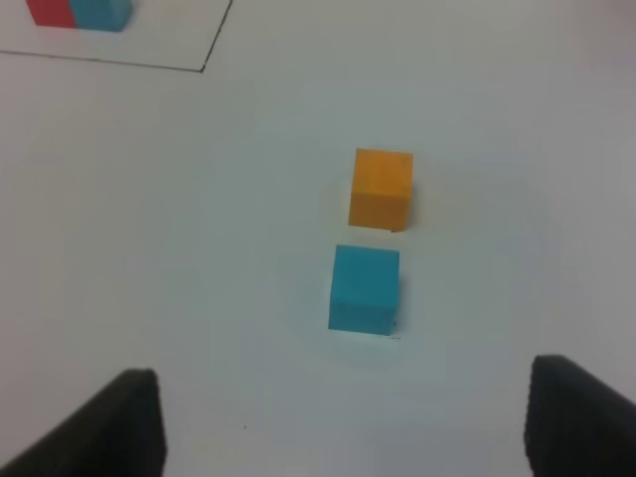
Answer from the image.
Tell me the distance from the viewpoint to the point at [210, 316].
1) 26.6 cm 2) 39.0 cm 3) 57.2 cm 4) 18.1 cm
2
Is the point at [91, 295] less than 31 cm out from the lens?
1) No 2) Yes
1
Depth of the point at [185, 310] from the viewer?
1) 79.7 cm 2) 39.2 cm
2
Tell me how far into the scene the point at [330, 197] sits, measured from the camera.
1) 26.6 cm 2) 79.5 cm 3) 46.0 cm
3
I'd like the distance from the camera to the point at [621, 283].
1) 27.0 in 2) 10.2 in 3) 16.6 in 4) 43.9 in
3
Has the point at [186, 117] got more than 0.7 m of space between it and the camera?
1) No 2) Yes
1
